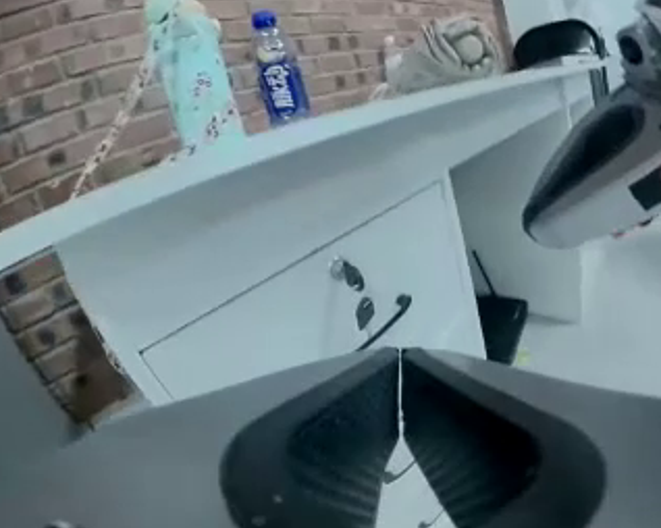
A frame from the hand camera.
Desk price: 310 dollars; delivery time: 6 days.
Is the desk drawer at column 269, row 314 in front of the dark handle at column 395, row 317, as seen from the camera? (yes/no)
Yes.
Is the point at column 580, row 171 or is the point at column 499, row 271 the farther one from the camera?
Comparing how far the point at column 580, row 171 and the point at column 499, row 271 are from the camera, the farther is the point at column 499, row 271.
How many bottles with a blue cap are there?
There is one bottle with a blue cap.
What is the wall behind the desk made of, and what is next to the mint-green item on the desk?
The wall is brick, and a clear bottle with a blue label is next to the mint-green item.
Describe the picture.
A gripper's dark fingers point toward a white desk with a drawer that has keys in its lock, with bottles and a bundled grey cloth on top in front of a brick wall.
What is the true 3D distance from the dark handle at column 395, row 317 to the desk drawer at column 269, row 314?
The distance from the dark handle at column 395, row 317 to the desk drawer at column 269, row 314 is 12.7 centimetres.
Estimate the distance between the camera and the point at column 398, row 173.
Measured from the camera, the point at column 398, row 173 is 27.0 centimetres away.
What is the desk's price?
310 dollars
